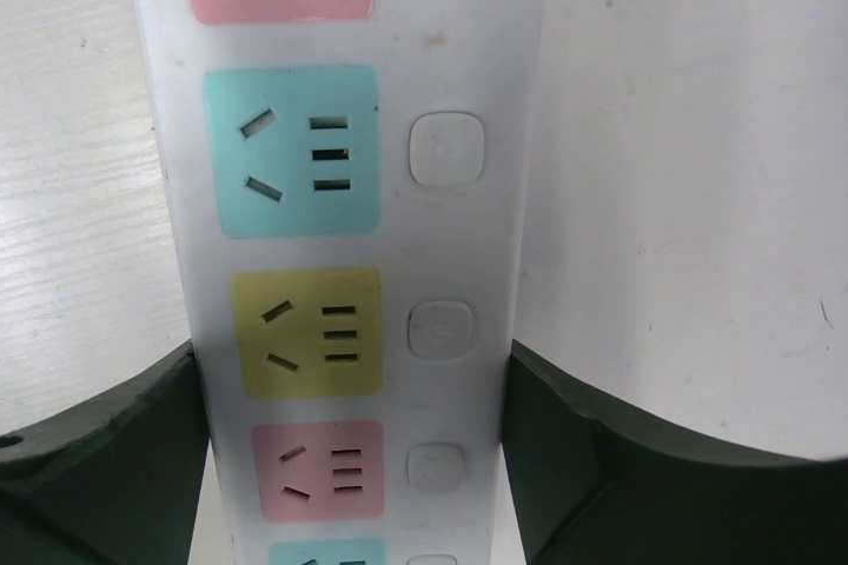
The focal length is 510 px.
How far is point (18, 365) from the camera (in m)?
0.199
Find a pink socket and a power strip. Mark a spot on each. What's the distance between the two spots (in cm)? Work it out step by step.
Pink socket: pixel (319, 459), depth ≈ 12.7 cm
Power strip: pixel (343, 106), depth ≈ 9.9 cm
Gap in the image plane ≈ 7.9 cm
Depth gap = 12.7 − 9.9 = 2.8 cm
Distance = √(gap in the image plane² + depth gap²) = √(7.9² + 2.8²) = 8.4 cm
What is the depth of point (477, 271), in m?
0.112
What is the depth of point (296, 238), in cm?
10.8
